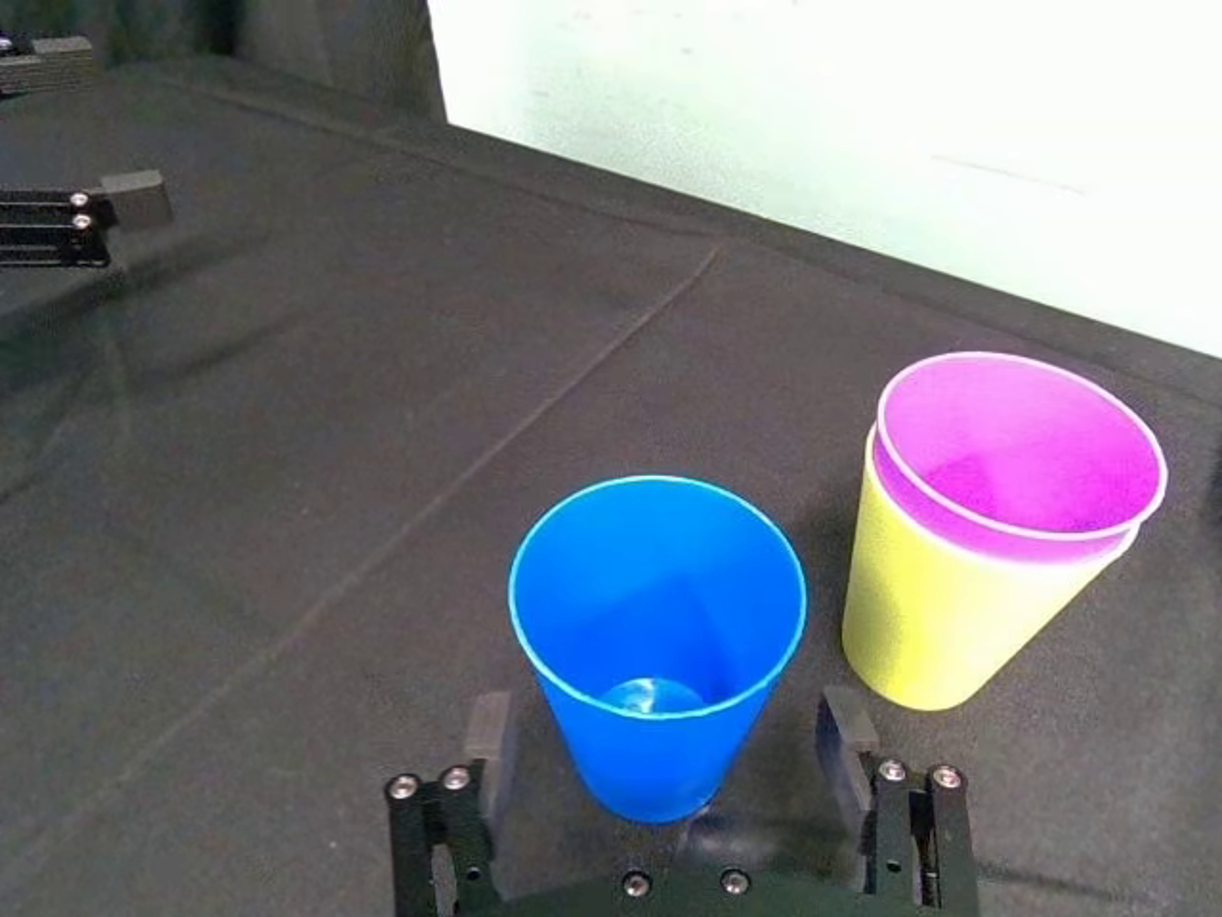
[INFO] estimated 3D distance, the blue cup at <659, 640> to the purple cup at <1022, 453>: 0.115 m.
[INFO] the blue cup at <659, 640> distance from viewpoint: 0.223 m.
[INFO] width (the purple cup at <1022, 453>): 0.063 m.
